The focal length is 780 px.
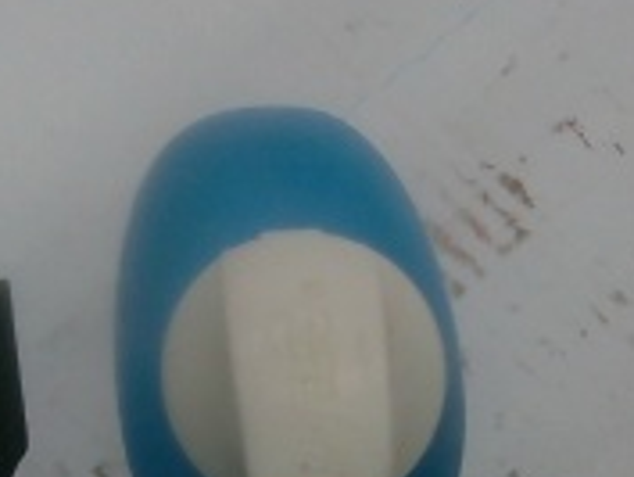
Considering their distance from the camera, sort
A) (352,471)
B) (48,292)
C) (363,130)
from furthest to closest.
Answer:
(363,130) > (48,292) > (352,471)

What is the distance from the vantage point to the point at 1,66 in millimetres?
287

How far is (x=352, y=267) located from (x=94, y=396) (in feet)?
0.669

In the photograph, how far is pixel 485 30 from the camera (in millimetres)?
307

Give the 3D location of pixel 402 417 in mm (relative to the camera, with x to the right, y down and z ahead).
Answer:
(9, 19, 82)

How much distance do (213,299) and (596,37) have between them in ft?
0.881

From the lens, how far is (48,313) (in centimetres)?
27.0

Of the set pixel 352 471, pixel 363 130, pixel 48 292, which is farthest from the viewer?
pixel 363 130

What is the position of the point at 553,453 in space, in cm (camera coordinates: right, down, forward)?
(8.3, 7.6, 27.8)

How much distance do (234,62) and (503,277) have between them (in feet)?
0.420

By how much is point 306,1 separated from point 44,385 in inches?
6.82

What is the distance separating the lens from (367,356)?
81 millimetres

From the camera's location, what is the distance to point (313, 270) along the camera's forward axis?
0.086 meters

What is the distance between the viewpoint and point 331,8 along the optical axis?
0.304 metres

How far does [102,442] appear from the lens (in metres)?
0.263

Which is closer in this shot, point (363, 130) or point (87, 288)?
point (87, 288)

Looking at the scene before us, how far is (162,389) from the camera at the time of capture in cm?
8.8

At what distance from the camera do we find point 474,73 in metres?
0.303

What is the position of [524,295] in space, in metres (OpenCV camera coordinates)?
(0.075, 0.021, 0.288)

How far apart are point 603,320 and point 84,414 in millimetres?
189

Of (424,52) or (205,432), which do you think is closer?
(205,432)

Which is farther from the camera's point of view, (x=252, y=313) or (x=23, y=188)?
(x=23, y=188)

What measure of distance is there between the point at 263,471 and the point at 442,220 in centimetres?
22.1
